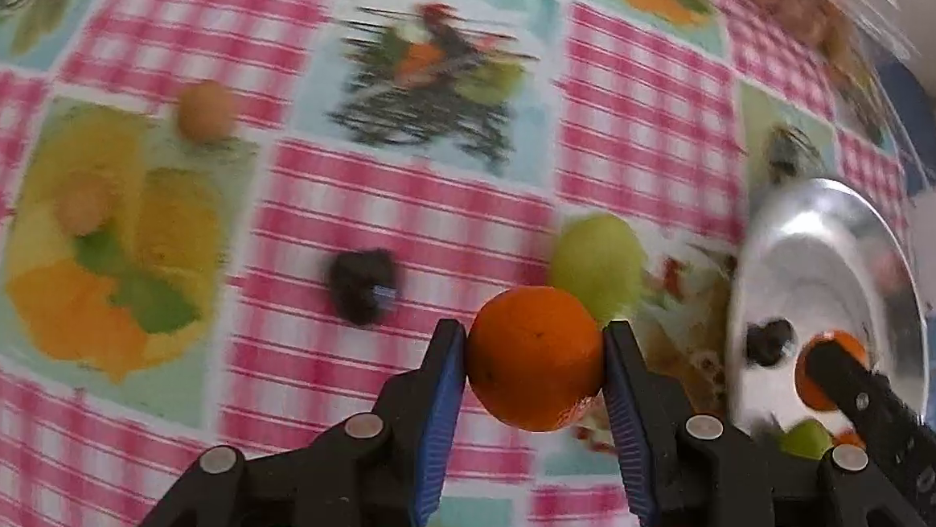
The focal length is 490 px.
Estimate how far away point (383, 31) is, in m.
0.216
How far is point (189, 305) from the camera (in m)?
0.149
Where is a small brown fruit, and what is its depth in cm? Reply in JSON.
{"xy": [207, 106], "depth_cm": 15.5}
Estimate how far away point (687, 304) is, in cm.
23.5
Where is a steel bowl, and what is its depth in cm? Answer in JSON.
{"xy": [820, 262], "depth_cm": 28.8}
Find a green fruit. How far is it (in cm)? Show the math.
Pixel: (597, 262)
Edge pixels: (561, 232), (639, 294)
Size in pixels = √((639 - 561)² + (294 - 232)²) = 100 px
True size ≈ 4.0 cm
Depth = focal length · true size / size in pixels = 490 · 4.0 / 100 = 19.6 cm
